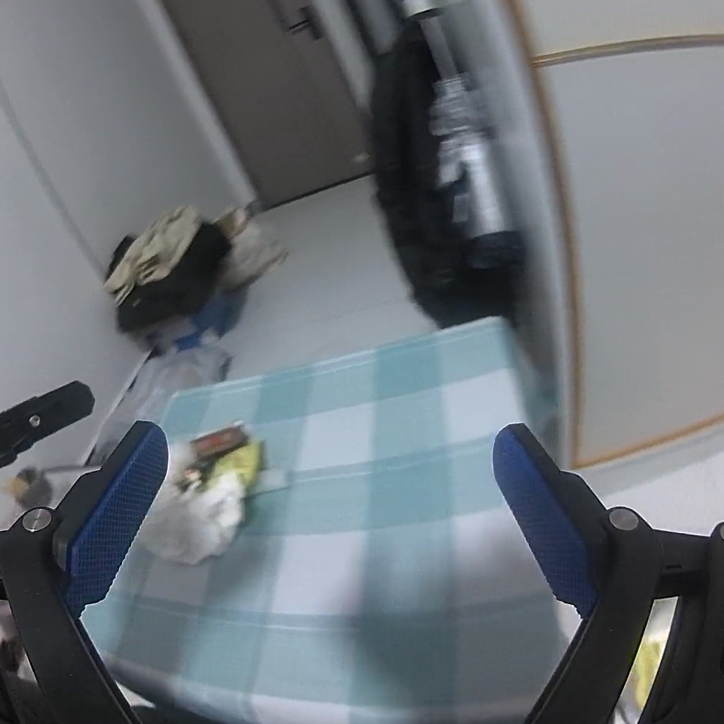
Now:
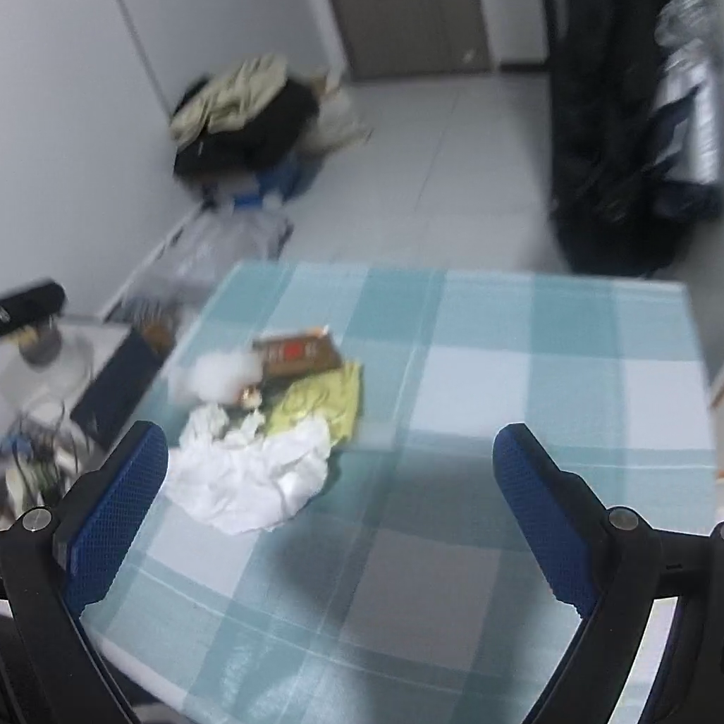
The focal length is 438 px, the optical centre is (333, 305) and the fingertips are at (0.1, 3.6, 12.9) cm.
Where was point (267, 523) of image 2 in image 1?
[213, 549]
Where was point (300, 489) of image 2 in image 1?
[230, 521]
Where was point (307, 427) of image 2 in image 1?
[225, 480]
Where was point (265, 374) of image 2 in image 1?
[198, 457]
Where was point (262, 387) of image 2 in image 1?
[199, 467]
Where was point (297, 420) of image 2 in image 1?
[222, 480]
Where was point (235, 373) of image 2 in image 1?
[179, 458]
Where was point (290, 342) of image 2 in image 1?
[214, 435]
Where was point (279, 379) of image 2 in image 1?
[209, 459]
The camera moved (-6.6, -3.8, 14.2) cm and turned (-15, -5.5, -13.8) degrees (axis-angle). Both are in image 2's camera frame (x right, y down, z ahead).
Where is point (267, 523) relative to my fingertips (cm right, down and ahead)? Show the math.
Match in image 1: (213, 549)
Lens distortion: too large to triangulate
Depth by eye ~ 23.9 cm
Right of the camera ~ -4.0 cm
Down from the camera ~ 13.1 cm
Offset = (right, down, depth) - fingertips = (-4.0, 13.1, 23.9) - (0.1, 3.6, 12.9) = (-4.1, 9.5, 11.0) cm
Would the fingertips close on that exact spot? no
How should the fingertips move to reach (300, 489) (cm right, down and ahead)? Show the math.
Match in image 1: (230, 521)
Lens distortion: too large to triangulate
Depth by eye ~ 23.5 cm
Right of the camera ~ -1.9 cm
Down from the camera ~ 10.5 cm
Offset = (right, down, depth) - fingertips = (-1.9, 10.5, 23.5) - (0.1, 3.6, 12.9) = (-2.0, 6.9, 10.6) cm
Would the fingertips close on that exact spot? no
